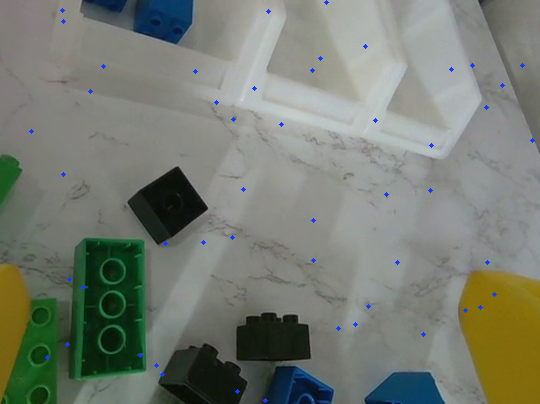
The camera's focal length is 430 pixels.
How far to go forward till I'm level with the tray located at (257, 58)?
Counting only the direction the gripper points, the tray located at (257, 58) is ahead of the jaw tips by 211 mm.

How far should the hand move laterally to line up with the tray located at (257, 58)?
Relative to the jaws, the side-to-side position of the tray located at (257, 58) is 7 mm right.

